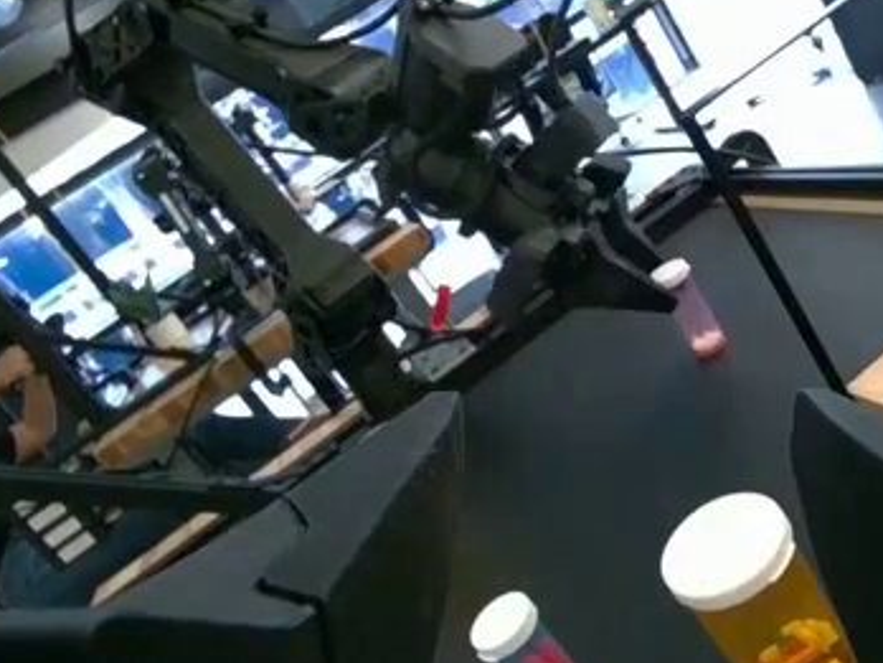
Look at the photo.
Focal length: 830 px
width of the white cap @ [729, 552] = 0.04 m
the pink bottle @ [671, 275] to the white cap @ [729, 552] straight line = 0.28 m
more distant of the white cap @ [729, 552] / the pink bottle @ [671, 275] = the pink bottle
